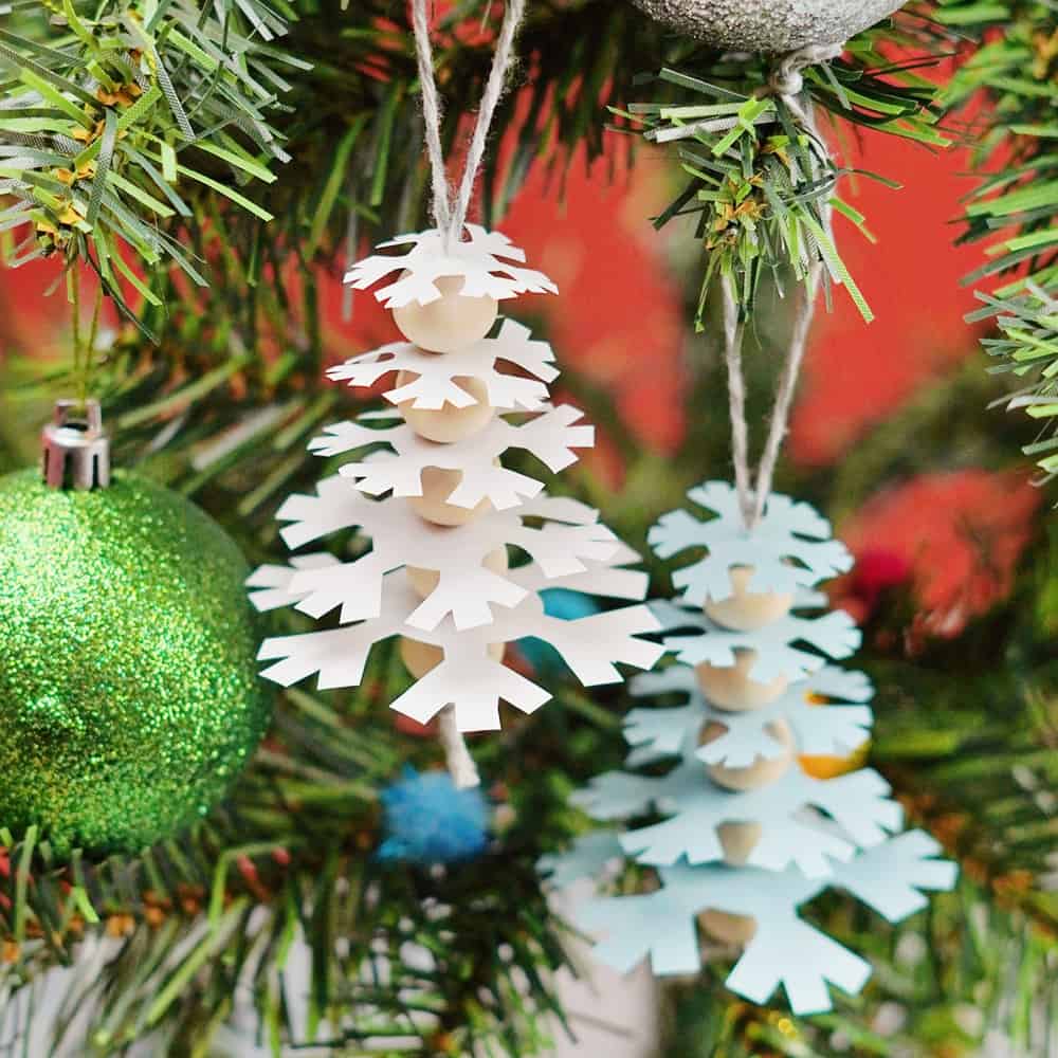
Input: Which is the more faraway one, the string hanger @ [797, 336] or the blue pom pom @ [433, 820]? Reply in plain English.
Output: Between the string hanger @ [797, 336] and the blue pom pom @ [433, 820], the object deeper in the scene is the blue pom pom.
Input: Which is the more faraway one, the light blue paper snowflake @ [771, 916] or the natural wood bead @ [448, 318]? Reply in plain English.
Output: Between the light blue paper snowflake @ [771, 916] and the natural wood bead @ [448, 318], the object deeper in the scene is the light blue paper snowflake.
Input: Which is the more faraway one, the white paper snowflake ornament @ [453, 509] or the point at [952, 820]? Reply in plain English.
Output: Between the white paper snowflake ornament @ [453, 509] and the point at [952, 820], the object deeper in the scene is the point at [952, 820].
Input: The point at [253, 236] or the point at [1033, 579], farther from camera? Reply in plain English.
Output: Between the point at [253, 236] and the point at [1033, 579], the greater distance from the camera belongs to the point at [1033, 579].
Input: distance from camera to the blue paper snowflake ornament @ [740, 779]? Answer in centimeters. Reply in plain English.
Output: The photo places the blue paper snowflake ornament @ [740, 779] at a depth of 32.1 cm.
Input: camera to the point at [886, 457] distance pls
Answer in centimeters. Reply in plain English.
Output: In camera coordinates, the point at [886, 457] has a depth of 39.3 cm.
